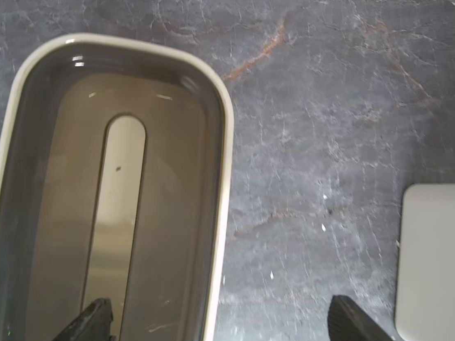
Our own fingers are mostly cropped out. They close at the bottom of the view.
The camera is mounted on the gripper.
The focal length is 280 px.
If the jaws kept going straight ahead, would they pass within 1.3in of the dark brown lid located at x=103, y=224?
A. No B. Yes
A.
